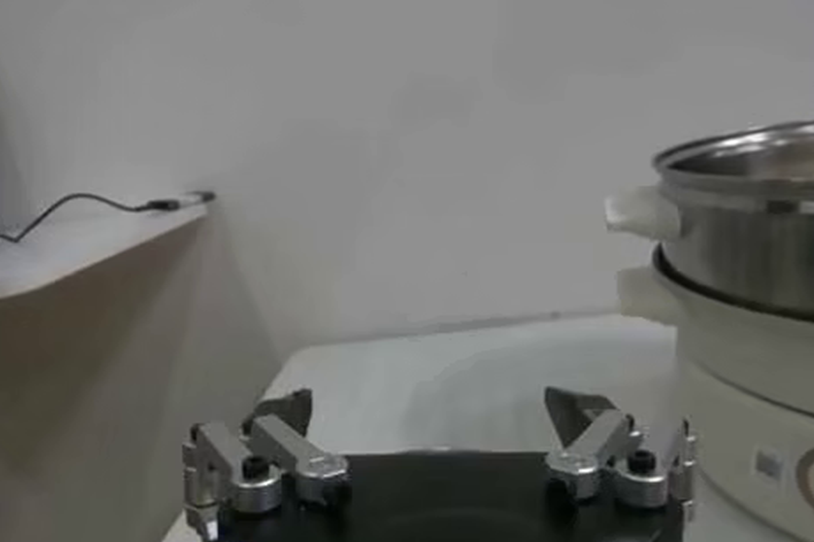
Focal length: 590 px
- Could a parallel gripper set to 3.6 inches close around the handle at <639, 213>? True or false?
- true
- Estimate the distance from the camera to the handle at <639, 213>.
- 15 inches
